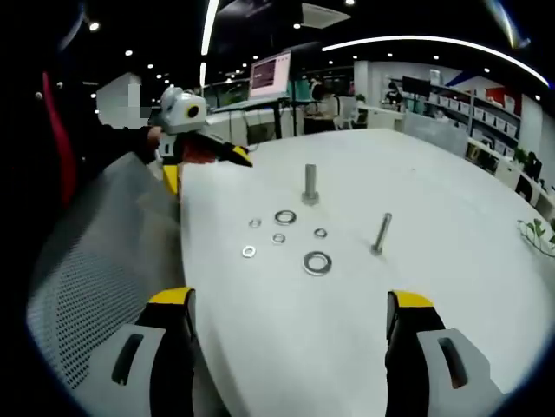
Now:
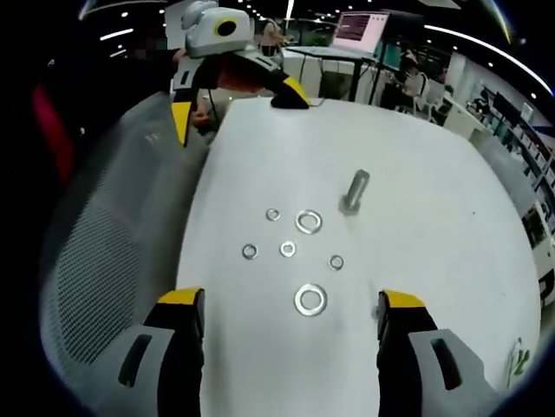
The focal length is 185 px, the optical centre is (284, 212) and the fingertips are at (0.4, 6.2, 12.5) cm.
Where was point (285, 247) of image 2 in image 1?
[275, 238]
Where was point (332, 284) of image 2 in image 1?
[326, 247]
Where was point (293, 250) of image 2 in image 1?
[282, 238]
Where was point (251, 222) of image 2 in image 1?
[239, 233]
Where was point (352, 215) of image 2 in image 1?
[316, 203]
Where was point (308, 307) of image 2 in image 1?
[317, 268]
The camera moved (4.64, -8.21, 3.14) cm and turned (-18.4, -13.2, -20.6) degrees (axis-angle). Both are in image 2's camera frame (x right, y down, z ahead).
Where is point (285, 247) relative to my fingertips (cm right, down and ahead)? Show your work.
Match in image 1: (275, 238)
Lens distortion: small
Without the rotation = (275, 238) rotated by (18.4, 13.2, 20.6) degrees = (320, 182)
Shift in y = 182 - 247 = -65 px
Pixels from centre = 182 - 212 = -30 px
Depth = (focal length · move down - pixels from centre · move ahead) / shift = (185 · (-8.21) - (-30) · 3.14) / (-65) = (-1518.85 - (-94.2)) / (-65) = -1424.65 / (-65) = 21.9 cm
Right of the camera = (x - centre x) · depth / focal length = (285 - 284) · 21.9 / 185 = 0.1 cm
Down from the camera = (y - centre y) · depth / focal length = (247 - 212) · 21.9 / 185 = 4.1 cm
Offset = (right, down, depth) - fingertips = (0.1, 4.1, 21.9) - (0.4, 6.2, 12.5) = (-0.3, -2.1, 9.4) cm
Is that point where the fingertips would close? no
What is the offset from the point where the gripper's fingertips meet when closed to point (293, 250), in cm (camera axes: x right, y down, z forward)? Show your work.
Match in image 1: (282, 238)
Lens distortion: small
Without the rotation = (282, 238) rotated by (18.4, 13.2, 20.6) degrees = (326, 184)
Shift in y = 184 - 250 = -66 px
Pixels from centre = 184 - 212 = -28 px
Depth = (focal length · move down - pixels from centre · move ahead) / shift = (185 · (-8.21) - (-28) · 3.14) / (-66) = (-1518.85 - (-87.92)) / (-66) = -1430.93 / (-66) = 21.7 cm
Right of the camera = (x - centre x) · depth / focal length = (293 - 284) · 21.7 / 185 = 1.1 cm
Down from the camera = (y - centre y) · depth / focal length = (250 - 212) · 21.7 / 185 = 4.5 cm
Offset = (right, down, depth) - fingertips = (1.1, 4.5, 21.7) - (0.4, 6.2, 12.5) = (0.7, -1.7, 9.2) cm
Is that point where the fingertips would close? no
